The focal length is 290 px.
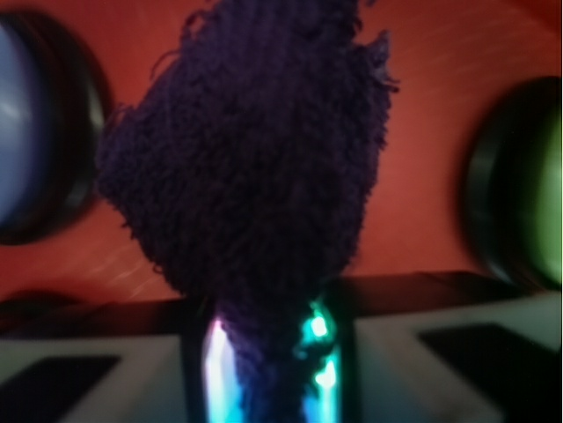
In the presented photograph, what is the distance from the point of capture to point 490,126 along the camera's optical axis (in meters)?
0.097

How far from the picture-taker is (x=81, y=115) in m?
0.083

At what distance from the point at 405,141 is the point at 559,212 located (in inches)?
2.08

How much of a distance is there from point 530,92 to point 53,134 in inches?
5.89

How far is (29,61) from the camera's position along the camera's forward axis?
6.8 centimetres

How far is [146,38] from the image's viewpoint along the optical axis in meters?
0.090

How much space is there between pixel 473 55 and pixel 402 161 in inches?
1.76

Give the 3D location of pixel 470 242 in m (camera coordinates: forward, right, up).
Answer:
(0.105, 0.076, -0.010)

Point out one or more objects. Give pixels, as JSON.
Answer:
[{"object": "rag", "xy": [251, 167]}]

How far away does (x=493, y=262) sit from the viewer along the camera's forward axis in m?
0.102

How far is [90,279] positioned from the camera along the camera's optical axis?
0.105m

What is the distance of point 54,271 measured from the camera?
0.104 m

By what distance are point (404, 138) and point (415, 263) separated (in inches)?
1.79

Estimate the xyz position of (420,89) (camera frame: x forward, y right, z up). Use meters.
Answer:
(0.095, 0.052, 0.043)

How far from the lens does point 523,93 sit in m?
0.089
